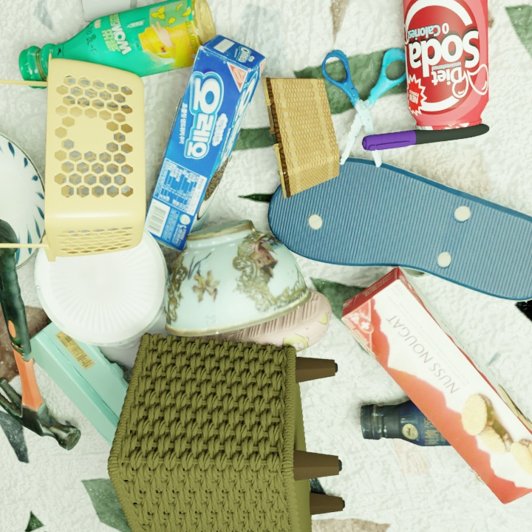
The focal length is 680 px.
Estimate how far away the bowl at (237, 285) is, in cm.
71.9
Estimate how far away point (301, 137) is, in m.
0.652
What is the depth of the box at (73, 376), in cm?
84.6
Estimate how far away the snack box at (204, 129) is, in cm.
70.7
